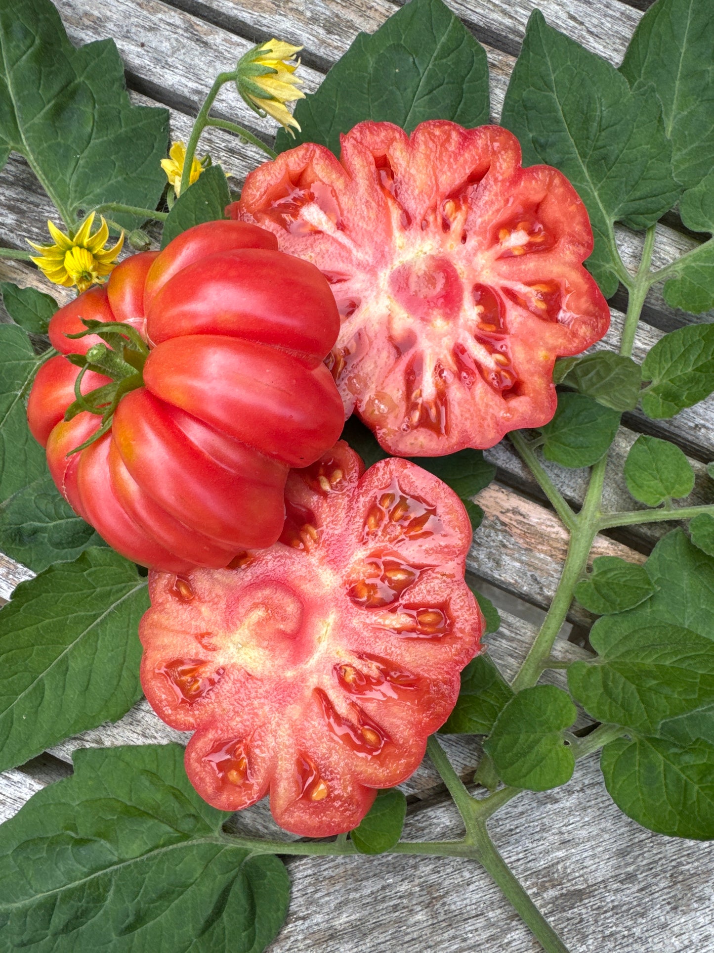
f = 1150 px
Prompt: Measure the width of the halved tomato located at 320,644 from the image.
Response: Approximately 108 millimetres.

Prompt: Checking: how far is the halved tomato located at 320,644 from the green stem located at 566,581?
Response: About 77 millimetres apart.

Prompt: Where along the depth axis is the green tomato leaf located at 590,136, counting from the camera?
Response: About 339 millimetres from the camera.

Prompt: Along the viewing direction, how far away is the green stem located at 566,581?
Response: It's 343 millimetres away.

